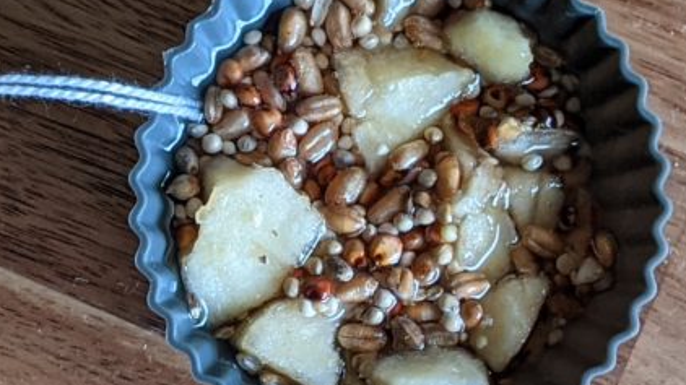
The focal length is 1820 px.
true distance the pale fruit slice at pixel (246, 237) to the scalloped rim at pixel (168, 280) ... 0.4 inches
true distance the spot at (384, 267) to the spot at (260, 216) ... 0.7 inches
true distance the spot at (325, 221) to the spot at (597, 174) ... 1.5 inches
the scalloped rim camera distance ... 9.2 inches
